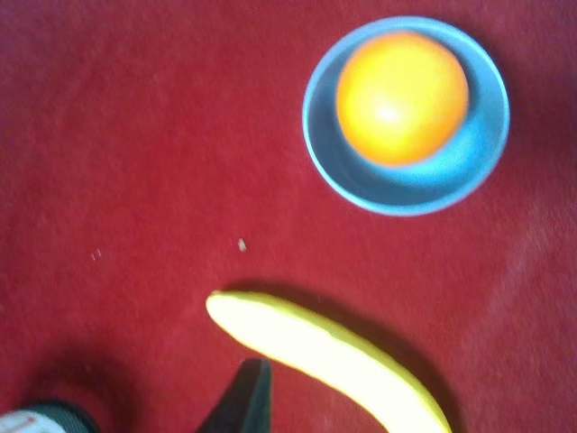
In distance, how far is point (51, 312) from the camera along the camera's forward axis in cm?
39.3

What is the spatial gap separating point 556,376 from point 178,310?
25.1 centimetres

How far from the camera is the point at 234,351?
0.377m

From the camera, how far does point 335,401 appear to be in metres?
0.370

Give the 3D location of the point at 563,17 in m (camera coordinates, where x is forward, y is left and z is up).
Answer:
(0.354, -0.176, 0.127)

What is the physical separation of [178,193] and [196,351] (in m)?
0.110

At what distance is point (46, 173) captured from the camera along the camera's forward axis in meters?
0.398

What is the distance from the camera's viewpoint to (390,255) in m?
0.364

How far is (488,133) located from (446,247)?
76 millimetres

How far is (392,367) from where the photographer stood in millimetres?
334

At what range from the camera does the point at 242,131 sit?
0.378 meters

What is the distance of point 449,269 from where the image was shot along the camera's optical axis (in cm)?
36.0

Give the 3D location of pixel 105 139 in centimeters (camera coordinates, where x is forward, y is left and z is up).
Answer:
(39.2, 13.0, 5.4)

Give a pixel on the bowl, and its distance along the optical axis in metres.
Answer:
(397, 193), 0.358 metres

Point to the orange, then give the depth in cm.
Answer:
[402,97], 32.6 cm

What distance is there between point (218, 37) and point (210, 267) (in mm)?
159
